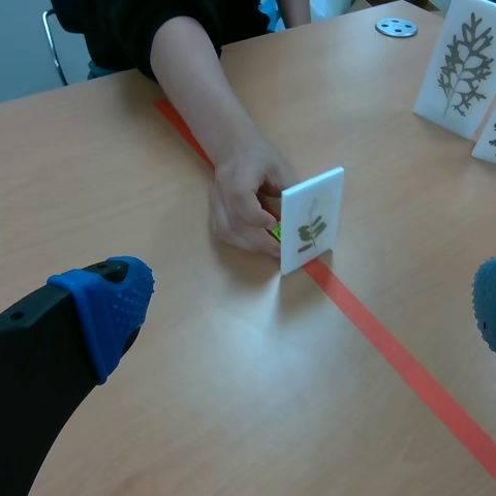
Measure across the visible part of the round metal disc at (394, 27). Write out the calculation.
Real size ≈ 7.7 cm
Edge pixels: (375, 27), (416, 27)
Apparent size = 416 - 375 = 41 px
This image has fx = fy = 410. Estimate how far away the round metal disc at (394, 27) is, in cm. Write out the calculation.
Depth = focal length × real size / apparent size = 410 × 7.7 / 41 = 77.0 cm
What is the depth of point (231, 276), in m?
0.37
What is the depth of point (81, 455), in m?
0.28
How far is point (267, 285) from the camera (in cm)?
36.7
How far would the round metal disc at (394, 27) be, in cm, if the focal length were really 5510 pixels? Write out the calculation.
Depth = focal length × real size / apparent size = 5510 × 7.7 / 41 = 1034.8 cm
